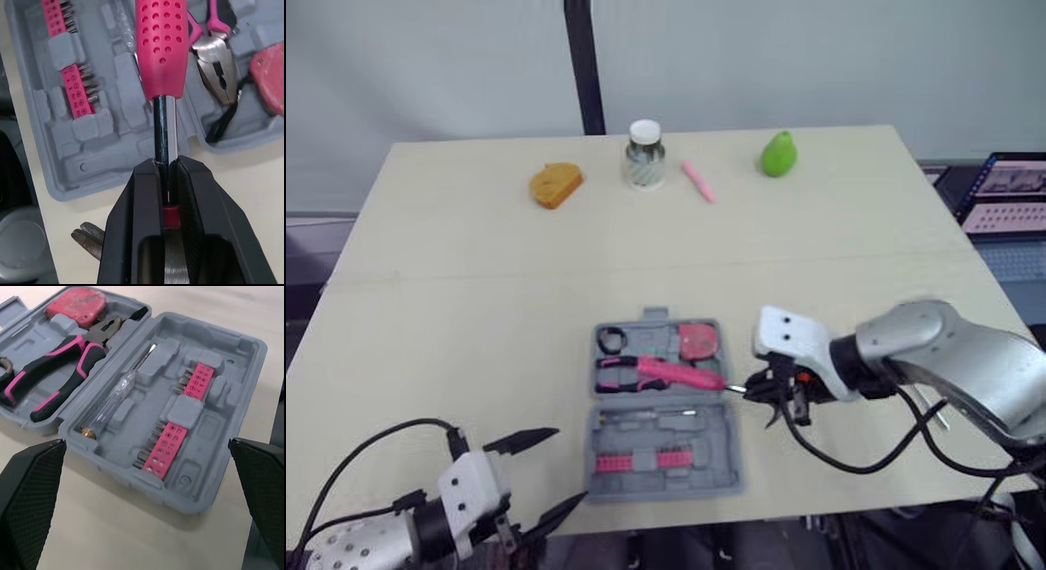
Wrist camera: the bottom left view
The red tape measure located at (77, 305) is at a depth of 0.273 metres.
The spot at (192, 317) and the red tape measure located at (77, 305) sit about 0.140 metres from each other.
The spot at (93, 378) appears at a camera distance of 0.214 metres.
